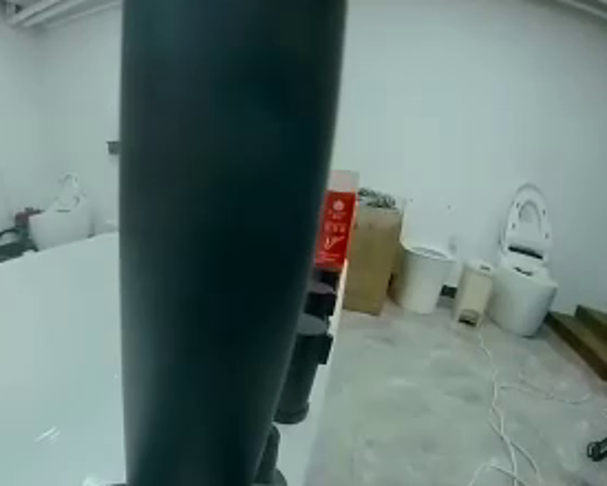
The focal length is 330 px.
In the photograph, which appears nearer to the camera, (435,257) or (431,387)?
(431,387)

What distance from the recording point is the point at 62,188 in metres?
3.501

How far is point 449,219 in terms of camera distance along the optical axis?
3.478 meters

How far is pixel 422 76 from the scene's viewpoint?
10.915 feet

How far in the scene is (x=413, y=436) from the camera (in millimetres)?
1399

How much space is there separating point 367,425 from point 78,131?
461.5 cm

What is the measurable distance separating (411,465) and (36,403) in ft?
4.640

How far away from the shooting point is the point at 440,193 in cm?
349.0

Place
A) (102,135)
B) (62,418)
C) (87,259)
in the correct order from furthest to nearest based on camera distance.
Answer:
(102,135), (87,259), (62,418)

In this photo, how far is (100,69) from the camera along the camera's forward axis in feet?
11.785

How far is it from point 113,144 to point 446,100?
144.76 inches

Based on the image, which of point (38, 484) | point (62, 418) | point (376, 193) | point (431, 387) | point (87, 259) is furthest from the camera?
point (376, 193)

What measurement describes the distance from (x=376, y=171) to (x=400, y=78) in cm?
93.2

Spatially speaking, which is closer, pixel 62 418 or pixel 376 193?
pixel 62 418

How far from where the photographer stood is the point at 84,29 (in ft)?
11.510

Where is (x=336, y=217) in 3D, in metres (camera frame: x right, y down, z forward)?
(0.062, -0.048, 0.664)

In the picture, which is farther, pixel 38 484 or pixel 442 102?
pixel 442 102

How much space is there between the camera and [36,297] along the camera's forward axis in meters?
0.725

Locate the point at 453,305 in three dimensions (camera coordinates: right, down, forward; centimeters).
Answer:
(135.2, 50.9, 305.2)

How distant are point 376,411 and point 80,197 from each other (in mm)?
3908

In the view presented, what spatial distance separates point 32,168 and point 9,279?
4.217 m

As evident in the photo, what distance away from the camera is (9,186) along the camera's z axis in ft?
10.656

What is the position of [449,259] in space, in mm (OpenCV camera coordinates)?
(1233, 109, 2952)
